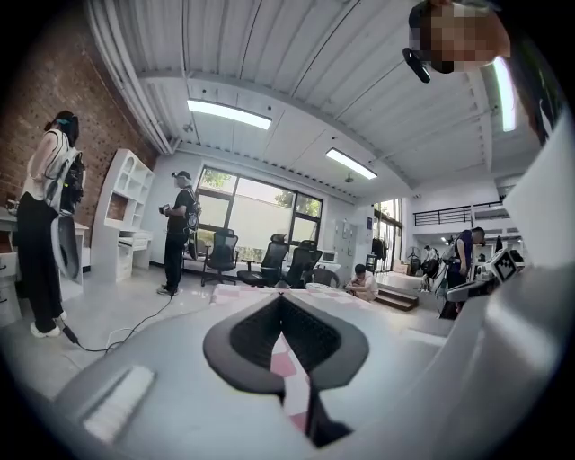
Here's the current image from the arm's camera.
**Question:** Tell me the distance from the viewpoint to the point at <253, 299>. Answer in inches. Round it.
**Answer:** About 19in.

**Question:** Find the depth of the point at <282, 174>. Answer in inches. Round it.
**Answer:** 136in.

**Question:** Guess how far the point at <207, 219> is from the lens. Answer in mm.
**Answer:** About 3072mm from the camera.

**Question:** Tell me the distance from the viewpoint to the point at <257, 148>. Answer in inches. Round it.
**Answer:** It's roughly 108in from the lens.

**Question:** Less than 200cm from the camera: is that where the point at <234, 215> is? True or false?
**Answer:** false

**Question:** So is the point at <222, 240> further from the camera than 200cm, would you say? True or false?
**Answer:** true

